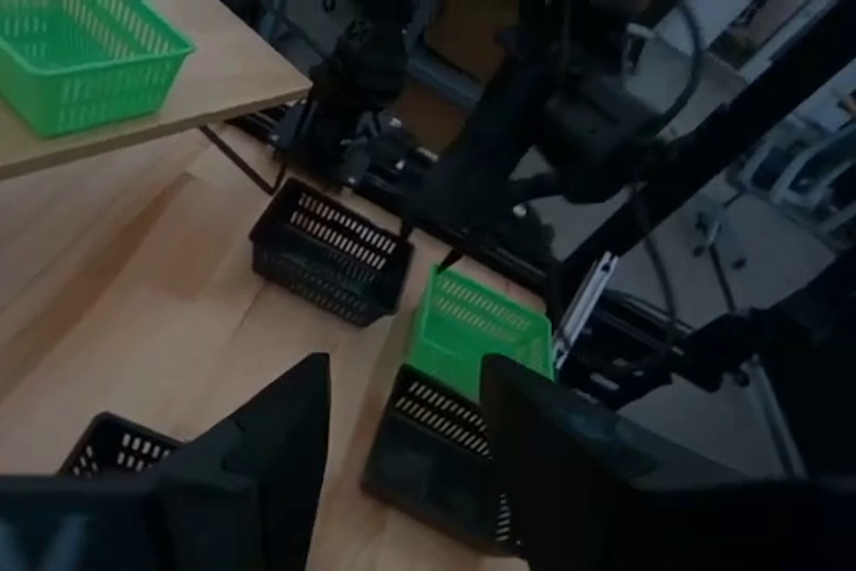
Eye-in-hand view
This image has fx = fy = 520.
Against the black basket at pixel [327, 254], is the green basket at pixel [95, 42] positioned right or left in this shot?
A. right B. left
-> B
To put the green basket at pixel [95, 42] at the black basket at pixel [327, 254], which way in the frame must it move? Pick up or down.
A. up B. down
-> B
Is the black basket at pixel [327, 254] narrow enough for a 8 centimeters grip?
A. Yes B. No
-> B
